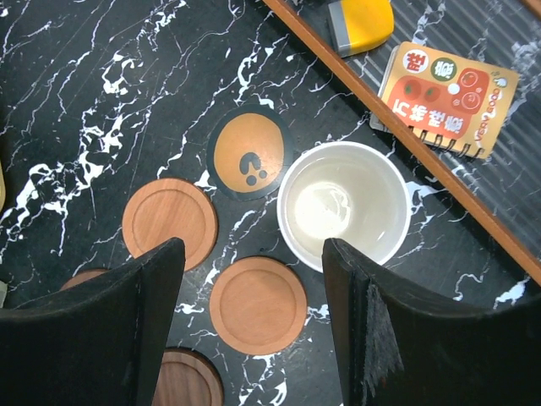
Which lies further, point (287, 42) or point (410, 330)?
point (287, 42)

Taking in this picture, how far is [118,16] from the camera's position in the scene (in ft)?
1.057

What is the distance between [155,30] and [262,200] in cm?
19.6

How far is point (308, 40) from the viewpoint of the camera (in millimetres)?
283

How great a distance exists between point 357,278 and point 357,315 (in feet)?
0.034

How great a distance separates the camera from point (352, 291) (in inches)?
3.94

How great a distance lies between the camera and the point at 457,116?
28.8 cm

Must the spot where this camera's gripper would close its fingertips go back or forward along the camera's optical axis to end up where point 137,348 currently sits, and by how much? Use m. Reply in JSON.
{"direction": "back", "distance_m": 0.057}

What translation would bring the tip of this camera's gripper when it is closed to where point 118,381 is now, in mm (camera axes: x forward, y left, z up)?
(-68, 29, -26)

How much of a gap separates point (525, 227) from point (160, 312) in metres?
0.328

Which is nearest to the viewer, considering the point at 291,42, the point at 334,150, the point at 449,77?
the point at 334,150

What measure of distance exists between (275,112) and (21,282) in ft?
0.970

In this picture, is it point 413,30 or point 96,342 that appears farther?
point 413,30

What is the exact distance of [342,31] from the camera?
0.941 ft

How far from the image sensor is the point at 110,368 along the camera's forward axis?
7.6 cm

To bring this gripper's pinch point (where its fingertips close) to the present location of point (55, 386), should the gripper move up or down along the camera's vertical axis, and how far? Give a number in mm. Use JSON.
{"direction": "down", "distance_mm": 16}

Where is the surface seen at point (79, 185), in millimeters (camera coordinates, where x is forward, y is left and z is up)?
(320, 185, 20)

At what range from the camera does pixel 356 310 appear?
9.7 centimetres

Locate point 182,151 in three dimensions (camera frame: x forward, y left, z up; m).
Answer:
(0.316, 0.085, 0.052)

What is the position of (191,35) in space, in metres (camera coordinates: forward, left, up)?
(0.318, 0.077, 0.164)

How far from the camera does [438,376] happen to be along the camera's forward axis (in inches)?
2.28

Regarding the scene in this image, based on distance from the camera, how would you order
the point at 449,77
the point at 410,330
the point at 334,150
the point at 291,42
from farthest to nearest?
1. the point at 291,42
2. the point at 449,77
3. the point at 334,150
4. the point at 410,330

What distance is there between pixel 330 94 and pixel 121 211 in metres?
0.228

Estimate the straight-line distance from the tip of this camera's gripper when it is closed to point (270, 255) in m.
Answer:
0.164

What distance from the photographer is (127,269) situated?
0.333 feet

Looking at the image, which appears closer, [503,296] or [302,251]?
[302,251]

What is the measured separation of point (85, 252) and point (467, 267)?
35.8 cm
